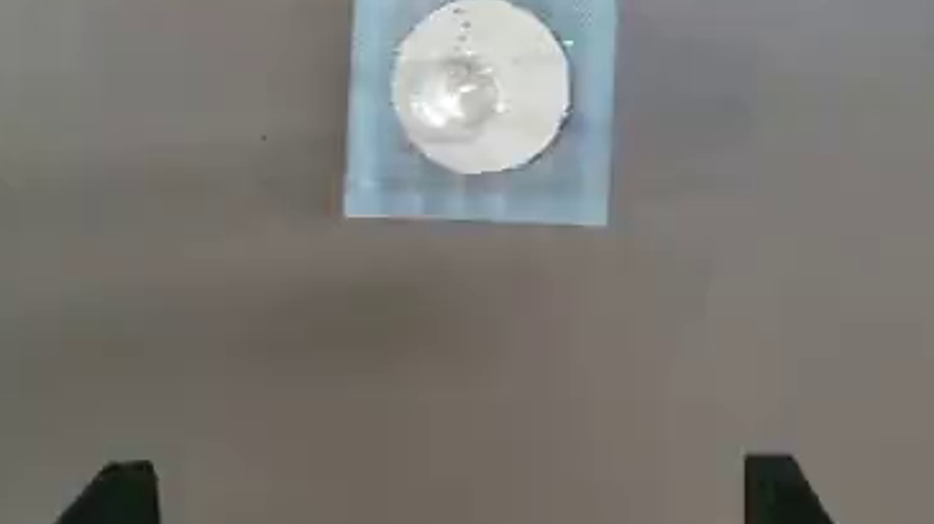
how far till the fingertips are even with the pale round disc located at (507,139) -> 313 mm
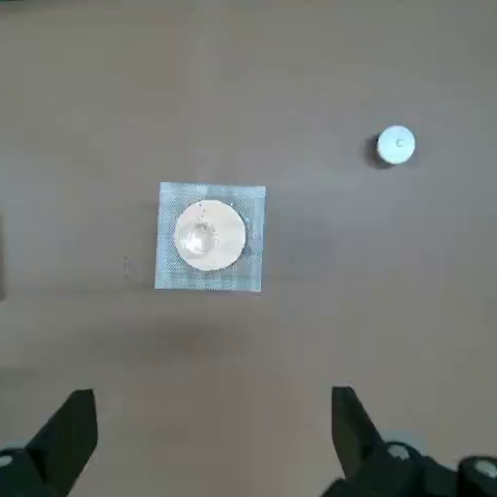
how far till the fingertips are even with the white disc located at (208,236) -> 316 mm
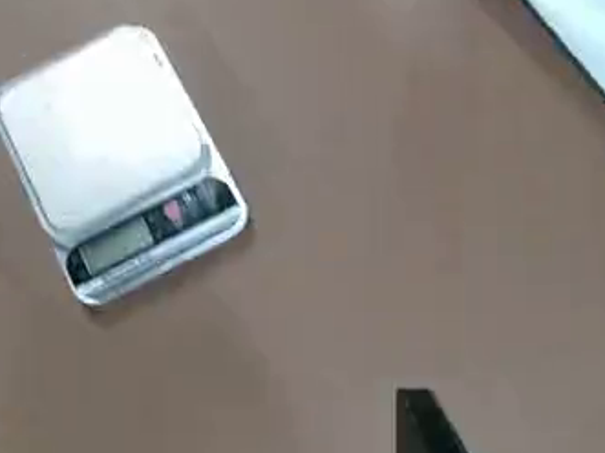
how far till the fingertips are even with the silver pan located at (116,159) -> 401 mm
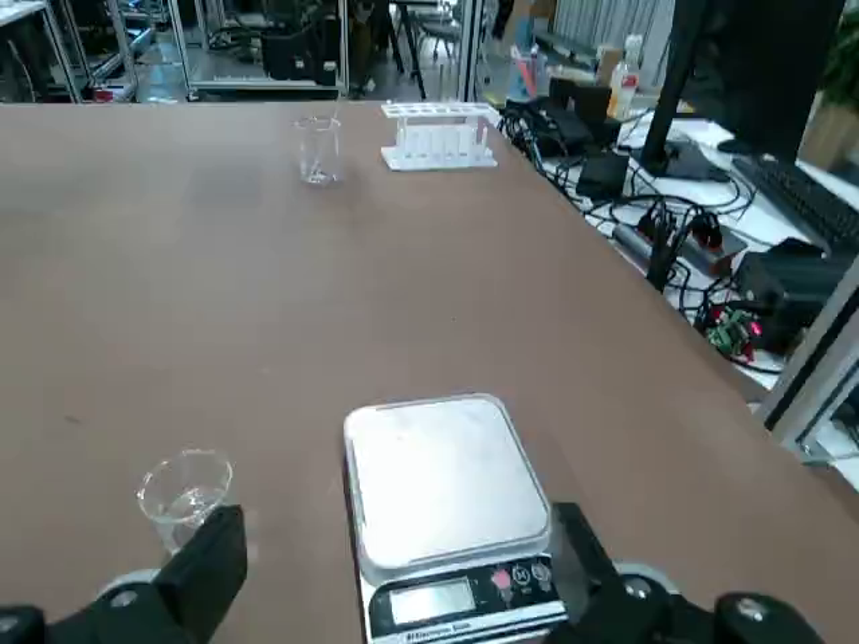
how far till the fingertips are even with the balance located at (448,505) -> 216 mm
